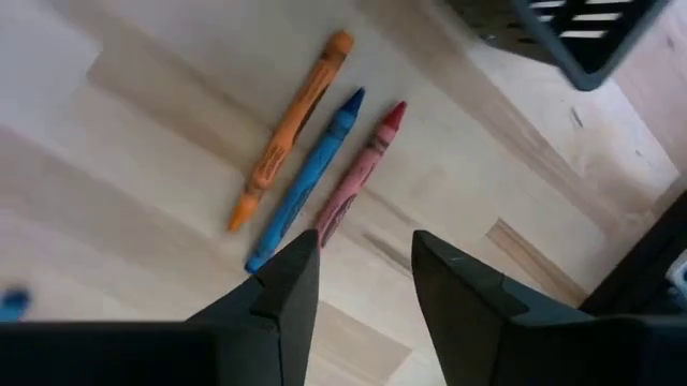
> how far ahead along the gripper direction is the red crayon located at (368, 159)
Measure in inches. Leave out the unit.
2.0
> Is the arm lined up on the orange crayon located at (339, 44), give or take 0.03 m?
No
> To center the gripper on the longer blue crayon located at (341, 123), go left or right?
left
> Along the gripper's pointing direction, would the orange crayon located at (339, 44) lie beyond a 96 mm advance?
No
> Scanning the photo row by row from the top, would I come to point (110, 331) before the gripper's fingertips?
No
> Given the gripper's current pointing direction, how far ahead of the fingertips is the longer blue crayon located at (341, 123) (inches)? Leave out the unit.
2.0
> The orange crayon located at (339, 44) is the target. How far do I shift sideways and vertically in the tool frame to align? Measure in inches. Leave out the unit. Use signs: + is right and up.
[-0.4, 2.4]
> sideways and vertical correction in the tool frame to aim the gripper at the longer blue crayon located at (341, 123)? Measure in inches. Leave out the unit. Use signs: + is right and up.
[-0.4, 1.2]
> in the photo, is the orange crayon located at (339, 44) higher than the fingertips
Yes
